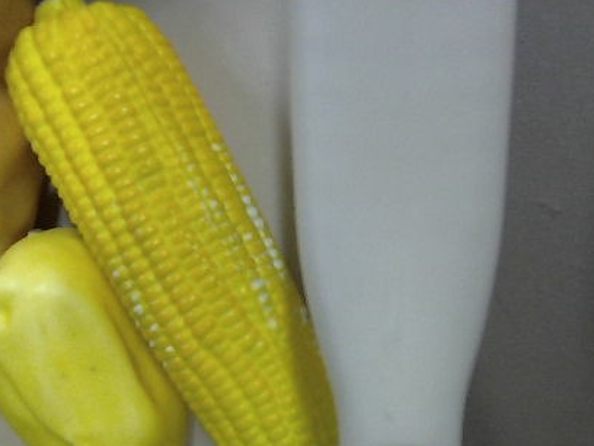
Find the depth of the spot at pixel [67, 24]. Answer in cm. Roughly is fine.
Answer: approximately 20 cm
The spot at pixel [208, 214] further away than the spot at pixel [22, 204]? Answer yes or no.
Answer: no
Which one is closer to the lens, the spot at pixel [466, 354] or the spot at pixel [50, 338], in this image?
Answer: the spot at pixel [466, 354]
